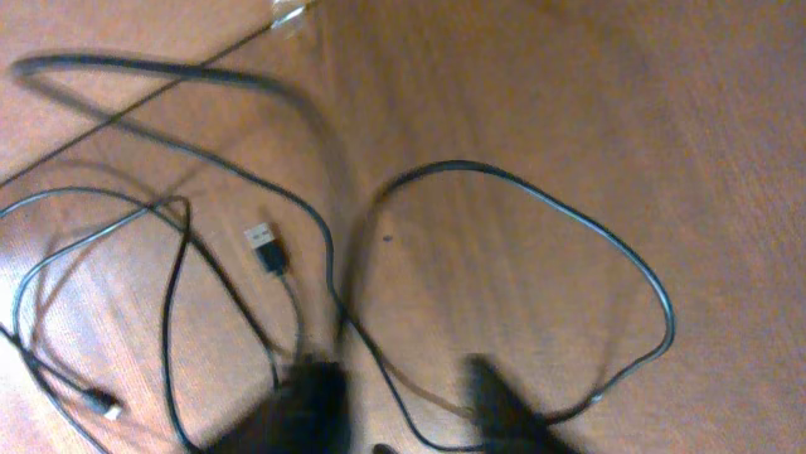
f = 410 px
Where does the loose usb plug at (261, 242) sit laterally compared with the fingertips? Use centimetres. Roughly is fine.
left 9 centimetres
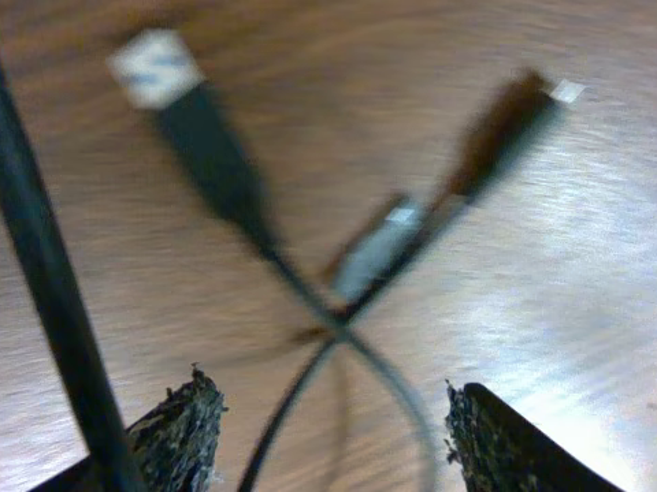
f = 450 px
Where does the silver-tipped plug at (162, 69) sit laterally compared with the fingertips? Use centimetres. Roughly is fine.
left 4 centimetres
